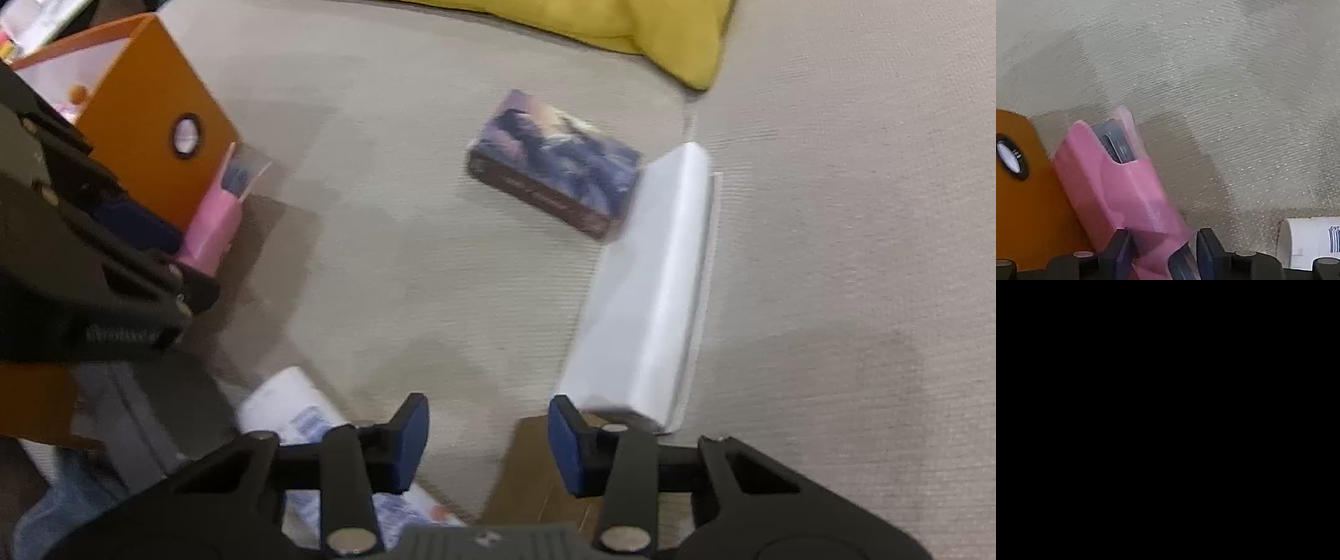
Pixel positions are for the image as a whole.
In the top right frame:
What distance is the beige sofa at column 1165, row 64 from the camera at?
Maybe 21 centimeters.
Is it the surface at column 1243, row 125 or the surface at column 1267, row 276 that's closer to the camera?
The surface at column 1267, row 276.
Tell me the distance from the viewpoint to the surface at column 1148, row 49.
21 centimeters or so.
